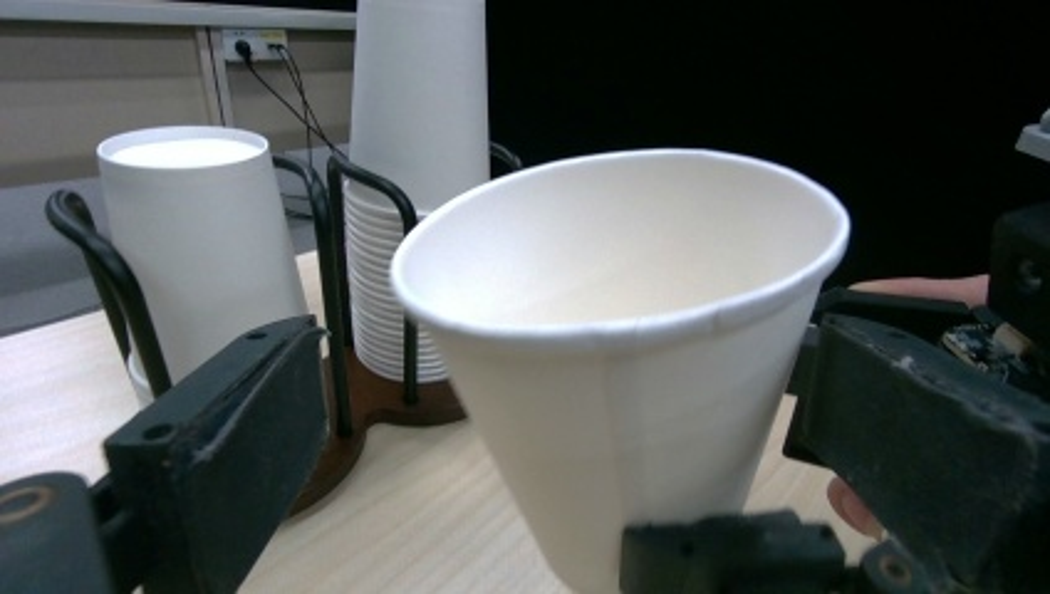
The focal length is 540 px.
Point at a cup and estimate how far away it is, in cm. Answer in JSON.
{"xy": [607, 283], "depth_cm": 13.6}
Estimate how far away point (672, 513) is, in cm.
10.4
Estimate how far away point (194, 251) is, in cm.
18.4
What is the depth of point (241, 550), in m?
0.063
